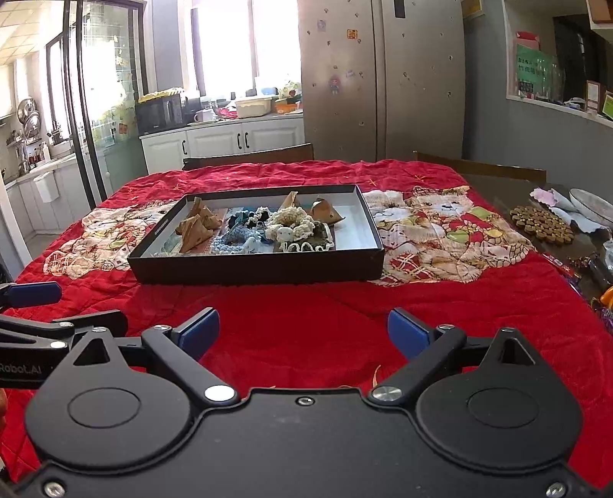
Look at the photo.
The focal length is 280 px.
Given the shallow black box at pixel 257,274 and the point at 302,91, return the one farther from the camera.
point at 302,91
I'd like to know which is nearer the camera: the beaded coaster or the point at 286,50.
beaded coaster
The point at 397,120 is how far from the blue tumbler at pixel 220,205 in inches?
No blue tumbler in view
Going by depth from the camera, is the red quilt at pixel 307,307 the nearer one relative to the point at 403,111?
Yes
